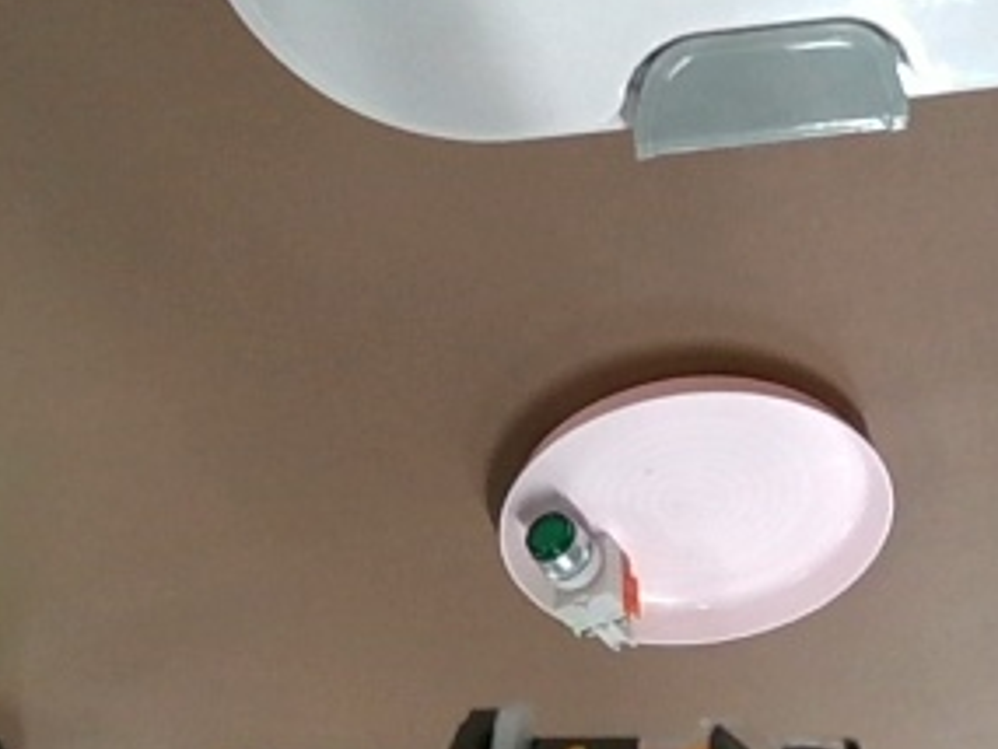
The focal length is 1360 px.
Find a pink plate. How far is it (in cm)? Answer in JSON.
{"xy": [747, 502], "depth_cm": 63.1}
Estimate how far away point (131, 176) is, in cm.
49.5
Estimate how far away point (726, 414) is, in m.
0.586
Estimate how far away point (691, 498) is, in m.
0.626
